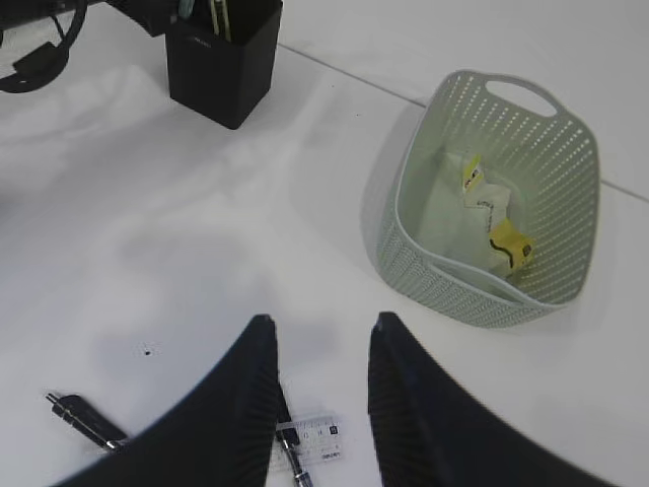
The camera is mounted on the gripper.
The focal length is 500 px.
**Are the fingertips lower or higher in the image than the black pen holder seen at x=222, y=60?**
lower

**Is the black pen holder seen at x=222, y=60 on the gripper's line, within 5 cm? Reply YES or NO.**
NO

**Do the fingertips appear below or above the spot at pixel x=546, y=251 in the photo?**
below

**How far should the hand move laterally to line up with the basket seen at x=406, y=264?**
right by 6.7 cm

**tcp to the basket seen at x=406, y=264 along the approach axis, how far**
22.4 cm

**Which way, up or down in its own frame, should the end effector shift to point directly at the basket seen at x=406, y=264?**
down

